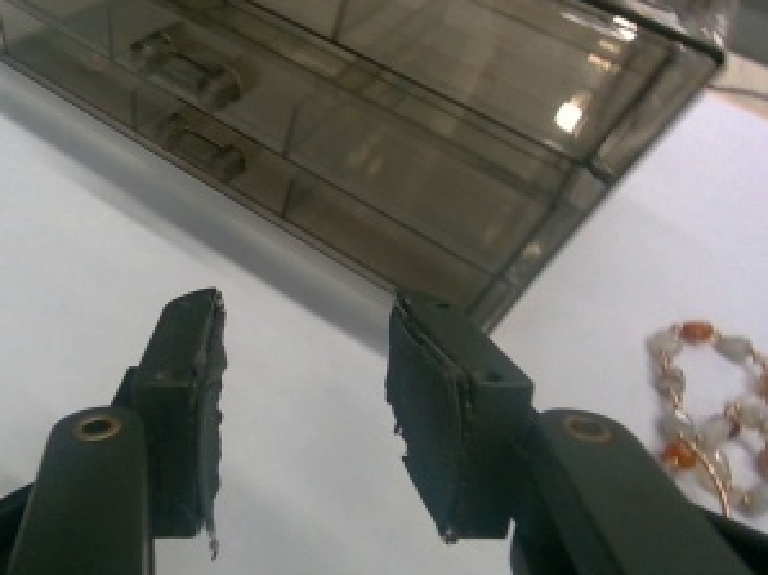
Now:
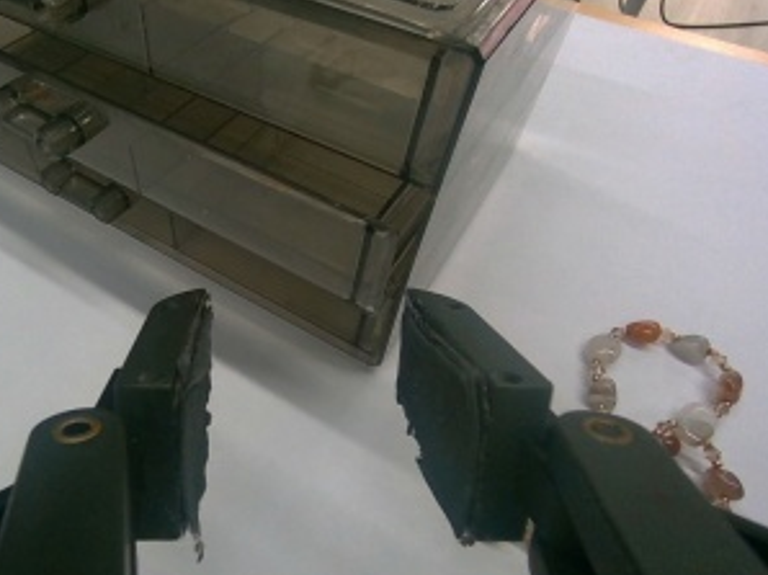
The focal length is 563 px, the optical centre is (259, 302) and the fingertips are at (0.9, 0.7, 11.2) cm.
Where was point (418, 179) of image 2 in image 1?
[599, 165]
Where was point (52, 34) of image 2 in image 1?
out of view
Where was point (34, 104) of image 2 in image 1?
[185, 53]
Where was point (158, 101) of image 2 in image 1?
[318, 64]
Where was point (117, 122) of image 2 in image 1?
[275, 80]
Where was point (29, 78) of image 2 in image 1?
[185, 26]
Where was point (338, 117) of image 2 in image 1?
[533, 98]
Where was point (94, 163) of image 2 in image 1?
[239, 120]
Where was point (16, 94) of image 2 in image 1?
[168, 41]
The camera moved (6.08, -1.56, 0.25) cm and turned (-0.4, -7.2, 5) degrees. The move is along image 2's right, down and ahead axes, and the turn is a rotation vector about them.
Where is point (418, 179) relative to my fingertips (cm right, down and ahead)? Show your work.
Match in image 1: (599, 165)
Lens distortion: small
With the camera's turn undone = (599, 165) rotated by (0.4, 7.2, -5) degrees = (690, 113)
Disparity in x = 690 - 418 = 272 px
Pixels from centre = 690 - 259 = 431 px
Depth = (focal length × move right - pixels from centre × move ahead) / disparity = (563 × 6.08 - 431 × 0.25) / 272 = (3423.04 - 107.75) / 272 = 3315.29 / 272 = 12.2 cm
Right of the camera = (x - centre x) × depth / focal length = (418 - 259) × 12.2 / 563 = 3.4 cm
Down from the camera = (y - centre y) × depth / focal length = (179 - 302) × 12.2 / 563 = -2.7 cm
Offset = (right, down, depth) - fingertips = (3.4, -2.7, 12.2) - (0.9, 0.7, 11.2) = (2.5, -3.4, 1.0) cm
Between the fingers? no
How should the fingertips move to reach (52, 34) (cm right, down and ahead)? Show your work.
Match in image 1: out of view, so can't triangulate
Depth by eye ≈ 15.9 cm
Right of the camera = (x - centre x) × depth / focal length = (52 - 259) × 15.9 / 563 = -5.8 cm
Down from the camera = (y - centre y) × depth / focal length = (34 - 302) × 15.9 / 563 = -7.6 cm
Offset = (right, down, depth) - fingertips = (-5.8, -7.6, 15.9) - (0.9, 0.7, 11.2) = (-6.7, -8.3, 4.7) cm
Between the fingers? no
